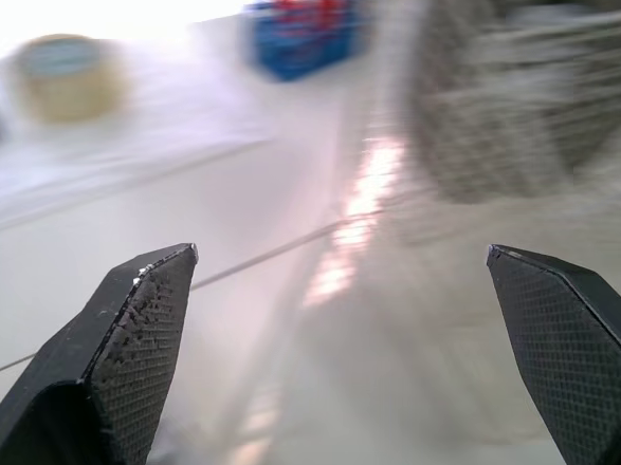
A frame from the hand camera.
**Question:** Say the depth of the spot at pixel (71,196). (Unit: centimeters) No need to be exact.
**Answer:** The spot at pixel (71,196) sits about 35cm away.

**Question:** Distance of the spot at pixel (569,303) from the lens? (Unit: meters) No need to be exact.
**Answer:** The spot at pixel (569,303) sits about 0.07m away.

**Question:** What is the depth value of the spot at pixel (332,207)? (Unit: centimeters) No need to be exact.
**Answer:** Looks like 35cm.

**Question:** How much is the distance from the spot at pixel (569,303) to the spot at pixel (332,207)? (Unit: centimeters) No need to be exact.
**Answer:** About 29cm apart.

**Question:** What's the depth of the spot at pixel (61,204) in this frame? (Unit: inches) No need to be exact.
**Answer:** Depth: 14in.

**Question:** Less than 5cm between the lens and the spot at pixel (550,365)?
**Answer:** no

